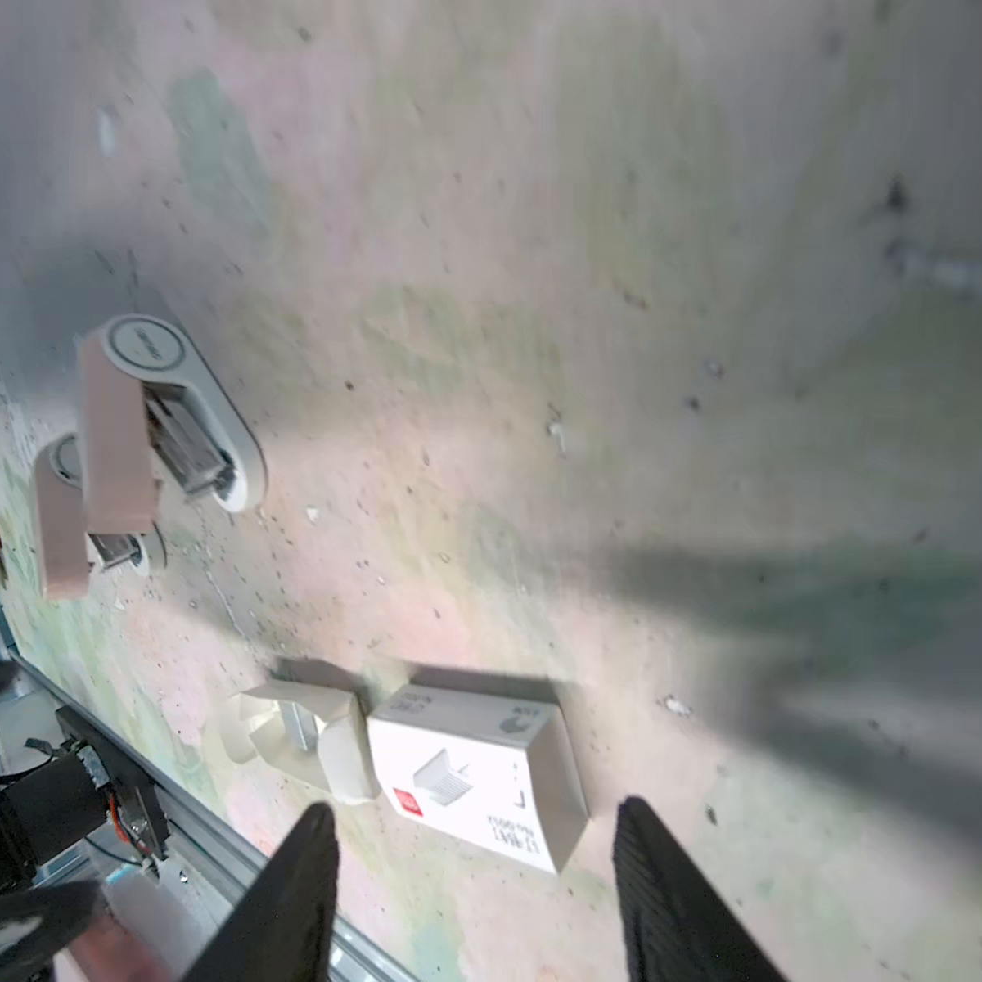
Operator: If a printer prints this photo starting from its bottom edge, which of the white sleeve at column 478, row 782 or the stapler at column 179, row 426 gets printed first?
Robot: The white sleeve.
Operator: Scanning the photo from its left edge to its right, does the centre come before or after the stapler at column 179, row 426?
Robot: After.
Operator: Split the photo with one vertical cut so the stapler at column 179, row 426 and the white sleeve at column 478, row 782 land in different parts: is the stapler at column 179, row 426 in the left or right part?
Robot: Left.
